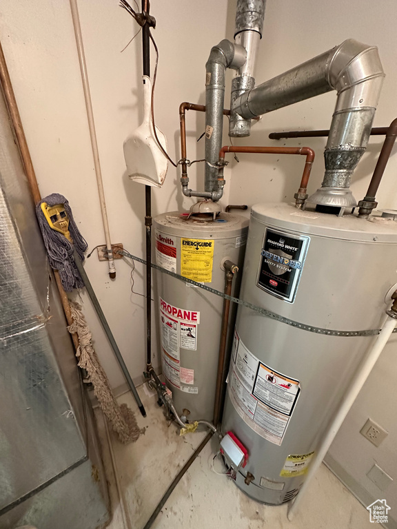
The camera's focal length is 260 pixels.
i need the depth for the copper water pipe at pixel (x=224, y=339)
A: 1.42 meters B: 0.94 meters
A: 1.42 meters
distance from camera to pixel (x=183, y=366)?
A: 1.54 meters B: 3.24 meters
A: 1.54 meters
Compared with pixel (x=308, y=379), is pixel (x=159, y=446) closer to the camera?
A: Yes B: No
B: No
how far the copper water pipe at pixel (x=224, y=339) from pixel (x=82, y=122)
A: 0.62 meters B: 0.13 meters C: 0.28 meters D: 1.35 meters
D: 1.35 meters
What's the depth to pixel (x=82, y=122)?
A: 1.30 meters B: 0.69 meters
A: 1.30 meters
